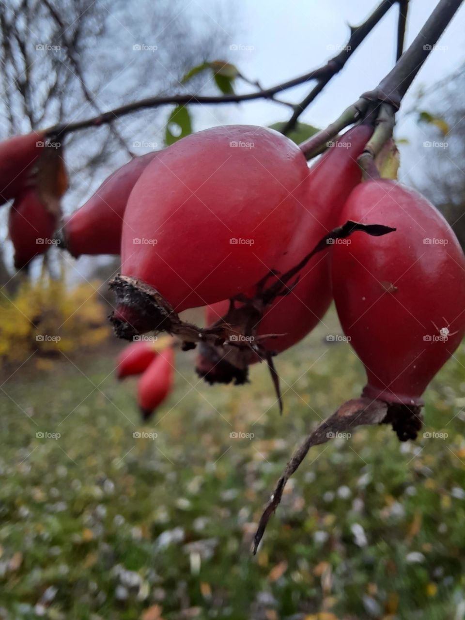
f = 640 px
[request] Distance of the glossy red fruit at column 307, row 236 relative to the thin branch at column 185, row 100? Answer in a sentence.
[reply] It's about 26 millimeters.
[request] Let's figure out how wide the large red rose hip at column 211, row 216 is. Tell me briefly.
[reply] Maybe 13 millimeters.
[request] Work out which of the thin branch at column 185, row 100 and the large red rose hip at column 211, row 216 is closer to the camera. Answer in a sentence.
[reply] The large red rose hip is closer.
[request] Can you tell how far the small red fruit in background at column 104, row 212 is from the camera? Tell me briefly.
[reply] Looks like 62 millimeters.
